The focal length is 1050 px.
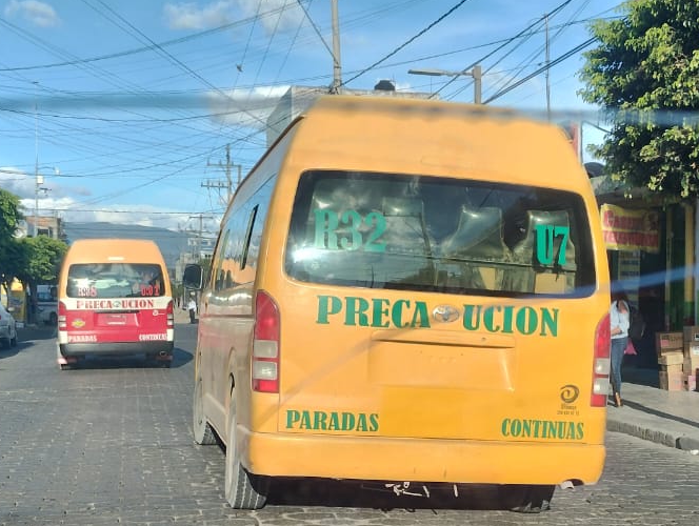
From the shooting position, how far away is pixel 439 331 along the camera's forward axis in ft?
19.3

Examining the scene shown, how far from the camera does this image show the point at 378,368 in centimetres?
585

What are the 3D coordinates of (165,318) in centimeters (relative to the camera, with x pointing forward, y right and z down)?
(1900, -329, 101)

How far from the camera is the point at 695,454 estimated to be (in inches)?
401

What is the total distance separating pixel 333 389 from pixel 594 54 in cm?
646

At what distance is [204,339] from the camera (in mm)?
9260

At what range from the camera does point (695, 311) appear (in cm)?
1618

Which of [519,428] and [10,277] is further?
[10,277]

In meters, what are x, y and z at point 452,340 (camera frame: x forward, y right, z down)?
(5.88, 0.58, 0.44)

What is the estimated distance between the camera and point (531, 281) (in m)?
6.08

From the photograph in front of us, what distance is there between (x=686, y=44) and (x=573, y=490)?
4.47m

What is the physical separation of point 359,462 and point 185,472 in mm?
2960

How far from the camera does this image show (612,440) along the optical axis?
11386 mm

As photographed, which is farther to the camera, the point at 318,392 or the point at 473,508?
the point at 473,508

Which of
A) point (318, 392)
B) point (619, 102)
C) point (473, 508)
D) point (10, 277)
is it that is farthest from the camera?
point (10, 277)

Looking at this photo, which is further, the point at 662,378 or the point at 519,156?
the point at 662,378

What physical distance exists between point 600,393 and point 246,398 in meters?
2.08

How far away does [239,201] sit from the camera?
8748mm

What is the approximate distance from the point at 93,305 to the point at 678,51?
11.8m

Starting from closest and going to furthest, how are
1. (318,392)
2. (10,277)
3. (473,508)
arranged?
(318,392) → (473,508) → (10,277)

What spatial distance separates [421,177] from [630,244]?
36.7 feet

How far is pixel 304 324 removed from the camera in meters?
5.82

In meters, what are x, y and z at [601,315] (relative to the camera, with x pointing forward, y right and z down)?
(6.08, 1.48, 0.31)
